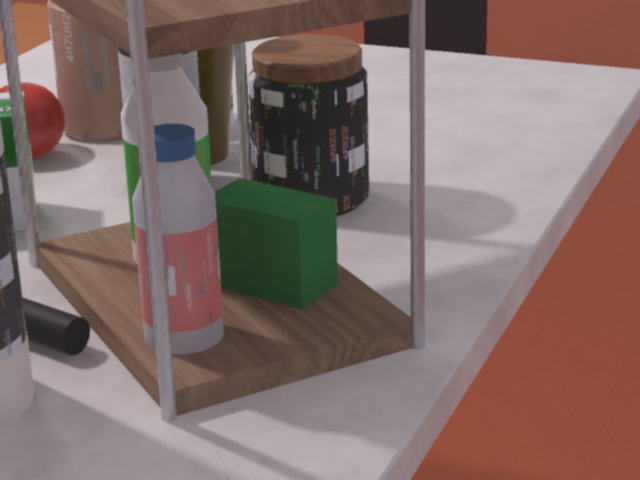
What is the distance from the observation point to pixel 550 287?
2690mm

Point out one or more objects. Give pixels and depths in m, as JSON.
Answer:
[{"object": "jar", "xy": [311, 117], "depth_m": 1.060}]

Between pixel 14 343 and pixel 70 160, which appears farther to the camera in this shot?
pixel 70 160

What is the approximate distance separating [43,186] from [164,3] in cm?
41.9

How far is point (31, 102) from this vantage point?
1.20m

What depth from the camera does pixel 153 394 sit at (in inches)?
33.79

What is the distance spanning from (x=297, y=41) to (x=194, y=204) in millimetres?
297

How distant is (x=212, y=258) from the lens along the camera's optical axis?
0.86 m

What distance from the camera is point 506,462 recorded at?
2.16 meters

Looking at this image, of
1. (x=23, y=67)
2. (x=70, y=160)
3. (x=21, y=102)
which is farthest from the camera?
(x=23, y=67)

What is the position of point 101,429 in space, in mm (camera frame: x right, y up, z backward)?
(-125, -108, -832)

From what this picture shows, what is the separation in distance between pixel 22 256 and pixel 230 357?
0.824 feet

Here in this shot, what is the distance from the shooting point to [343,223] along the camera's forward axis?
3.581ft

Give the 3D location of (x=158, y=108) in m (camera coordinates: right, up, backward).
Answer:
(-0.104, 0.085, -0.942)

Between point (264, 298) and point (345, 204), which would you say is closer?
point (264, 298)

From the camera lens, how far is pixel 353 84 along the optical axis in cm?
106.6

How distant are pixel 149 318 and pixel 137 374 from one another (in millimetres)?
35

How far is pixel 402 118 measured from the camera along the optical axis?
130.3 centimetres
